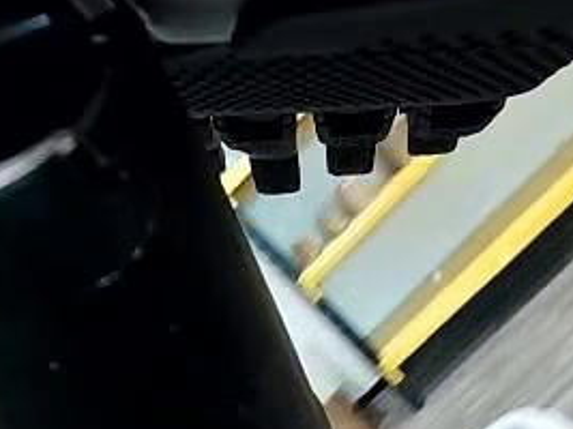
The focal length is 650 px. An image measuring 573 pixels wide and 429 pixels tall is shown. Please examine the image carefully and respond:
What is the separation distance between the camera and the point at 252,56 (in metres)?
0.064

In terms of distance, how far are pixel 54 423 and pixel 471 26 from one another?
0.169 ft

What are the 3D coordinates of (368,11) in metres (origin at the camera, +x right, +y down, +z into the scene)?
(0.007, -0.016, 0.057)

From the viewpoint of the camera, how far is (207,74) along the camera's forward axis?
68 mm

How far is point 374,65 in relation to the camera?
69mm

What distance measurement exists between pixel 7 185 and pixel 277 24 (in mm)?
25

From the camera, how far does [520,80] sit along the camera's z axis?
7.3 centimetres

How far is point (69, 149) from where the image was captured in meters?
0.051

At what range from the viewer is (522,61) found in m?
0.068

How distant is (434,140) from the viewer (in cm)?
11.6

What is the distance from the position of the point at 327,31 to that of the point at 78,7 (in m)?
0.020

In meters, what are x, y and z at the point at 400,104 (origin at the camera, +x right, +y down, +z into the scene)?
(0.013, -0.012, 0.079)

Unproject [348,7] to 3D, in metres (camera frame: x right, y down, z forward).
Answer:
(0.005, -0.016, 0.056)

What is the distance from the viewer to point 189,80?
0.069 m

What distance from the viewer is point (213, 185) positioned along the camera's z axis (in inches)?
2.39
